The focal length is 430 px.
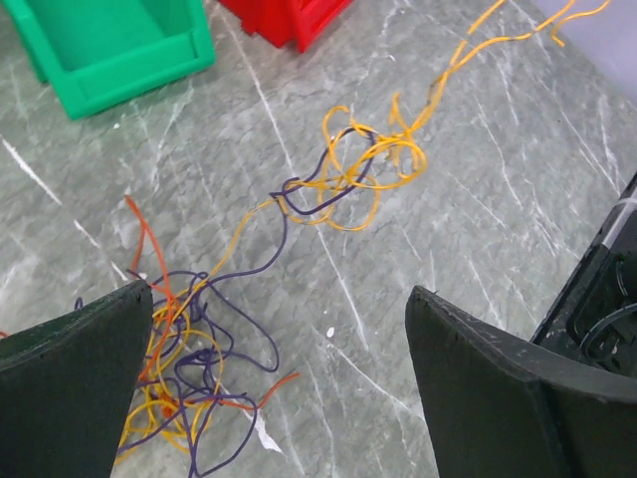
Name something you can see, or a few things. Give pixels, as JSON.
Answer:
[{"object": "cables", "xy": [194, 374]}]

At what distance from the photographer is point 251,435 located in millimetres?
283

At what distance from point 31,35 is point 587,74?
604mm

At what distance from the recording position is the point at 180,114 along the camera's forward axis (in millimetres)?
343

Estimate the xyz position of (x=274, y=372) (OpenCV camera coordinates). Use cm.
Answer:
(-3.2, 9.5, 30.2)

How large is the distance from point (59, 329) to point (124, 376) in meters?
0.034

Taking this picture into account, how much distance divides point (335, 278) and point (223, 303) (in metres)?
0.091

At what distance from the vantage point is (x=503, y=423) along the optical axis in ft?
0.264

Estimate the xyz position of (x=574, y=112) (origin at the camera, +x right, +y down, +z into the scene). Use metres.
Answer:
(0.302, -0.150, 0.521)

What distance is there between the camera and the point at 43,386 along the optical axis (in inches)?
3.21

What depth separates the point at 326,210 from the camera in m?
0.360

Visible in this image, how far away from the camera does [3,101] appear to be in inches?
11.75

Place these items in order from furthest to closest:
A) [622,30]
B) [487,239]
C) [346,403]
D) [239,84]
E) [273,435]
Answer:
[622,30]
[487,239]
[239,84]
[346,403]
[273,435]

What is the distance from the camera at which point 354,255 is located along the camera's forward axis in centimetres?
35.6

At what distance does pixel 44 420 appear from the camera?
82mm

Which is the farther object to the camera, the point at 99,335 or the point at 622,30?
the point at 622,30

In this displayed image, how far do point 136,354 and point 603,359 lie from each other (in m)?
0.418

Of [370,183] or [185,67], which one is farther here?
[370,183]
